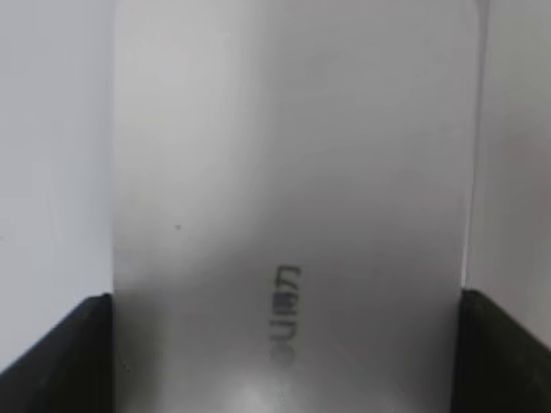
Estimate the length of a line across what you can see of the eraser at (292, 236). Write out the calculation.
Actual size ≈ 5.8 cm
Edges: (115, 236), (464, 236)
Size in the image = 464 − 115 = 349 px
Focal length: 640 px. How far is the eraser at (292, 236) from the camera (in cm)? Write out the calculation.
Depth = focal length × actual size ÷ size in the image = 640 × 5.8 ÷ 349 = 10.6 cm
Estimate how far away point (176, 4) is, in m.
0.10
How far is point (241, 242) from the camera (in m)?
0.11
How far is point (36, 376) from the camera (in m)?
0.09
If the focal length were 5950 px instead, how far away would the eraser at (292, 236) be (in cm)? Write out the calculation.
Depth = focal length × actual size ÷ size in the image = 5950 × 5.8 ÷ 349 = 98.9 cm
